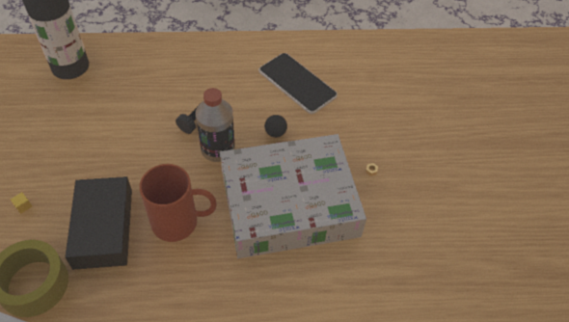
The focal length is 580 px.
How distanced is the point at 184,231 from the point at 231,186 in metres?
0.10

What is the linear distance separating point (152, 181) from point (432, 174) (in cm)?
49.1

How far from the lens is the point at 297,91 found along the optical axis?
114.2cm

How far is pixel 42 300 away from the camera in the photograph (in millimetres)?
851

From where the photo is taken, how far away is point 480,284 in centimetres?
92.6

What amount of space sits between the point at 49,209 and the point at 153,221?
20.6 centimetres

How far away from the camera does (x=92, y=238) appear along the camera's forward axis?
901 mm

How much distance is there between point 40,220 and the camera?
968 mm

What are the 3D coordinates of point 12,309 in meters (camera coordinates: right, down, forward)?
(-0.399, 0.218, 0.850)

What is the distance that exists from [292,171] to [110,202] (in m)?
0.30

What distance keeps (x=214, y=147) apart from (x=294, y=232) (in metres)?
0.22

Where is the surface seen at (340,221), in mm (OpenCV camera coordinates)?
(88, 94, 915)

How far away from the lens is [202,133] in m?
0.99

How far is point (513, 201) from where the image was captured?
1018 mm

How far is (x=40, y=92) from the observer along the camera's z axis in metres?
1.13

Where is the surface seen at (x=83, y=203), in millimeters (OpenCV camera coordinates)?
(-325, 69, 936)

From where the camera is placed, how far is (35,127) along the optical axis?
1080 millimetres
